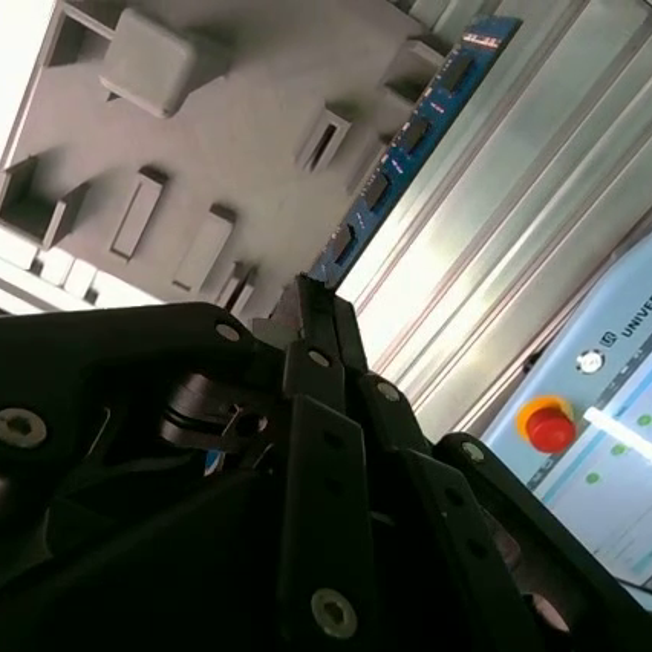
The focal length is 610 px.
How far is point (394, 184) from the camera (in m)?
0.170
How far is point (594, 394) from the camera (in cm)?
39.6
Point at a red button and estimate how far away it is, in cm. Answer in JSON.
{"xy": [548, 427], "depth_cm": 38.7}
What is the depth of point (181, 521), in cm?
7.5
